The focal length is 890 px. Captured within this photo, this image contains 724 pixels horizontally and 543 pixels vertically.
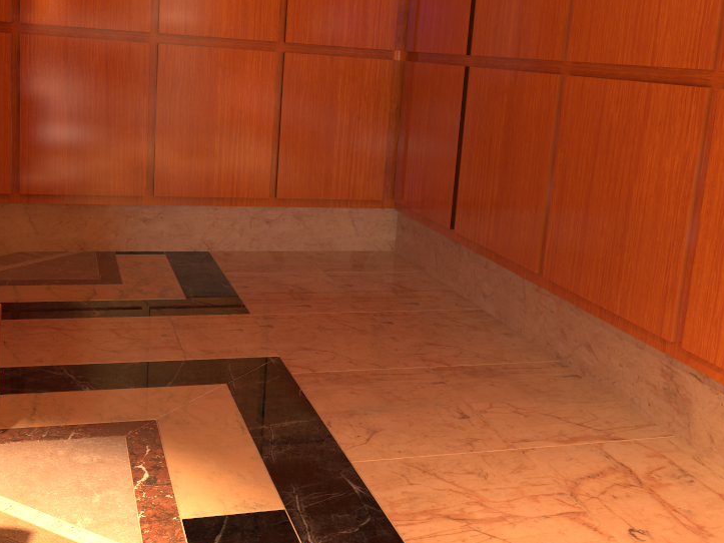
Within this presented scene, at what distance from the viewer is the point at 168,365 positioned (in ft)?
9.79

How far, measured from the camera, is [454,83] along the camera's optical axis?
406 cm

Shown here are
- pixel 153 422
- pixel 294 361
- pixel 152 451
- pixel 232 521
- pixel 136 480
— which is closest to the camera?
pixel 232 521

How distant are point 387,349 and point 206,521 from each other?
4.49ft

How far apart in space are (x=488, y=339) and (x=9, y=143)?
240 centimetres

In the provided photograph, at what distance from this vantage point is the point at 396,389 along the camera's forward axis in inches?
116

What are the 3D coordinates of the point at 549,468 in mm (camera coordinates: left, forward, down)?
(-509, 2456, 533)

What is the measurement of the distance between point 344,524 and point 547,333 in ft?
5.16

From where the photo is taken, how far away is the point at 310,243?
478cm

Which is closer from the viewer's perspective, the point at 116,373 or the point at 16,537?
the point at 16,537

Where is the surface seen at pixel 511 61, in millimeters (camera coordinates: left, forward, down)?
(-609, 3587, -856)

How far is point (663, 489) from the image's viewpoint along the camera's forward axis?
2.39 m

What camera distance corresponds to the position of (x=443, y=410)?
2792 millimetres

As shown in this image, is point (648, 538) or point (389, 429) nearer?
point (648, 538)

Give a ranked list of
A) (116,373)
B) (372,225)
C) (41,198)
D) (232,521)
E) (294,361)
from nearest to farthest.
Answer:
1. (232,521)
2. (116,373)
3. (294,361)
4. (41,198)
5. (372,225)

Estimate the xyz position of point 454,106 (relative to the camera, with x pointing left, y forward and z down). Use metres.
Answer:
(-0.43, 4.06, -0.76)

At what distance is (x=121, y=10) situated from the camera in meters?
4.13

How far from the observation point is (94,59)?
415 centimetres

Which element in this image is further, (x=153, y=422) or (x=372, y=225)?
(x=372, y=225)

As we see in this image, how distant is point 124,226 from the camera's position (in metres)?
4.45

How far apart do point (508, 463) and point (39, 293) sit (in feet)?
7.07

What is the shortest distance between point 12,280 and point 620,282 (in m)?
2.53

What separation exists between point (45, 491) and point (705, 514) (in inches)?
63.7
